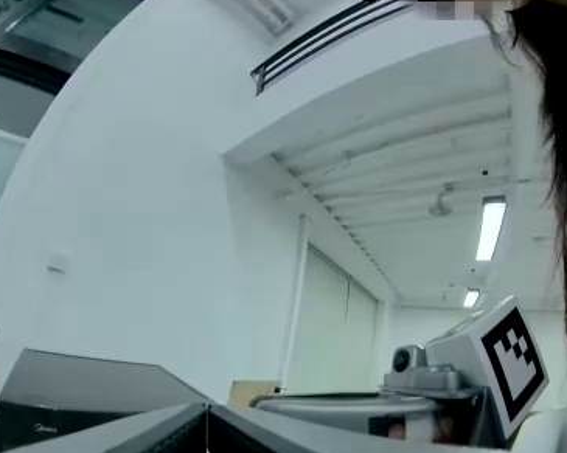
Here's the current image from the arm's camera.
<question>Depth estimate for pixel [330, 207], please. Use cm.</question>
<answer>Seen from the camera, pixel [330, 207] lies at a depth of 276.6 centimetres.</answer>
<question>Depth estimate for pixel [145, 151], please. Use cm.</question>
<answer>Seen from the camera, pixel [145, 151] lies at a depth of 127.2 centimetres.</answer>
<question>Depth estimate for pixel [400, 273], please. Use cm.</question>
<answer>Seen from the camera, pixel [400, 273] lies at a depth of 422.3 centimetres.</answer>
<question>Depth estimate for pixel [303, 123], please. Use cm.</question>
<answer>Seen from the camera, pixel [303, 123] lies at a depth of 154.5 centimetres.</answer>
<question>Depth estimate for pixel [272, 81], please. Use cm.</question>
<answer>Seen from the camera, pixel [272, 81] lies at a depth of 216.2 centimetres.</answer>
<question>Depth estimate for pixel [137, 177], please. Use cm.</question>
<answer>Seen from the camera, pixel [137, 177] lies at a depth of 119.7 centimetres.</answer>
